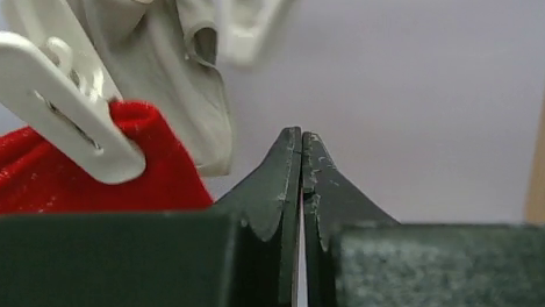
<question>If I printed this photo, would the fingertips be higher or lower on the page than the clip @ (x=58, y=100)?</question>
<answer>In the photo, the fingertips appear lower than the clip @ (x=58, y=100).</answer>
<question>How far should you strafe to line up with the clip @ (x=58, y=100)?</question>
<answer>I'd say 56 mm to the left.</answer>
